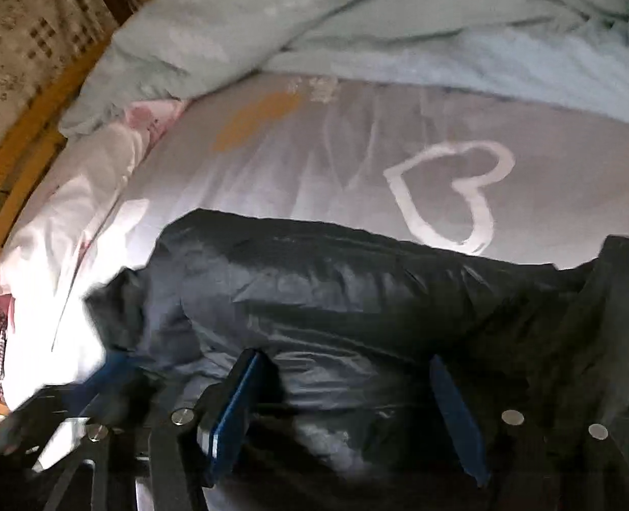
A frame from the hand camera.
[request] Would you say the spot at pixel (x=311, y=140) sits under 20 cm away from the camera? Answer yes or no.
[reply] No.
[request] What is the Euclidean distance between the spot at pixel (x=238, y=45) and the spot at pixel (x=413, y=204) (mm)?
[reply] 382 mm.
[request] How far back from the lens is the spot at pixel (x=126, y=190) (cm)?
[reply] 44.4 cm.
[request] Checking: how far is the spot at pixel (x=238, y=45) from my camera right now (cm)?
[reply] 39.8 cm.
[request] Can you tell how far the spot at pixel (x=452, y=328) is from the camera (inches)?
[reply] 4.4 in.
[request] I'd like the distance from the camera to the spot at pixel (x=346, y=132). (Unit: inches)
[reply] 12.4 in.
